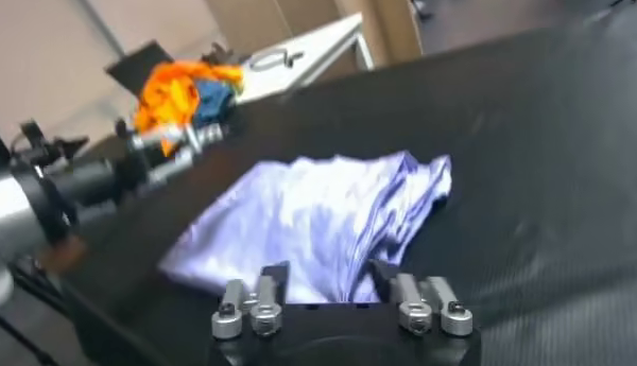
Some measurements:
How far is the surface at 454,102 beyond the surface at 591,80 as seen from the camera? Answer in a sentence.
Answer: The front-to-back separation from the surface at 591,80 back to the surface at 454,102 is 8.9 centimetres.
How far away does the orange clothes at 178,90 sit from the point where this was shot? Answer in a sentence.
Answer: The camera's distance to the orange clothes at 178,90 comes out to 91.9 centimetres.
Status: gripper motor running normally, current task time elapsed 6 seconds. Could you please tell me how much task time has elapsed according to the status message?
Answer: 6 seconds
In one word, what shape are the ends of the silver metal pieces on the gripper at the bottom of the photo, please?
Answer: Round
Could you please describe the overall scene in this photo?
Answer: A pale lavender piece of fabric lies loosely folded on a dark surface, with a gripper's jaws in front of it at the bottom of the view. Another robotic arm reaches in from the left, and a pile of orange and blue fabric sits in the background near a white surface. The picture is somewhat blurry.
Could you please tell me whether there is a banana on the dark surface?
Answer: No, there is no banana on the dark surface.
